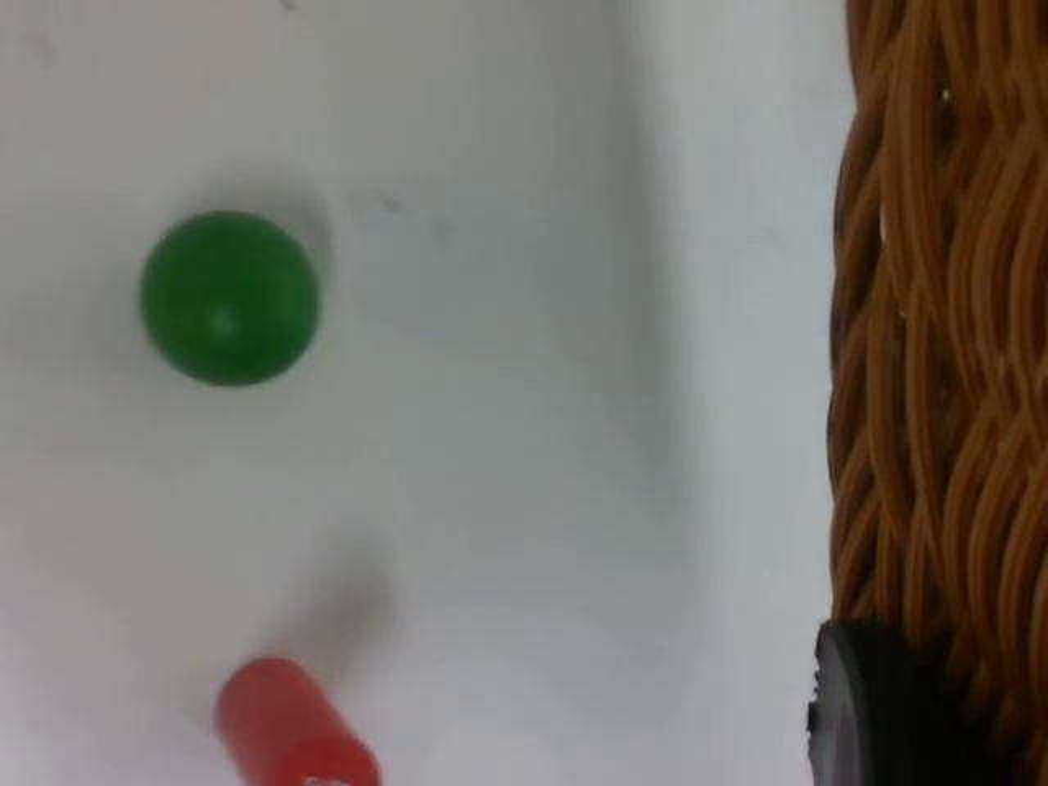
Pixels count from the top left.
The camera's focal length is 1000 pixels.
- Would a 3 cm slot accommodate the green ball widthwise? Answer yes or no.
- no
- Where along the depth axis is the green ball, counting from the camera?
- Maybe 24.6 cm.
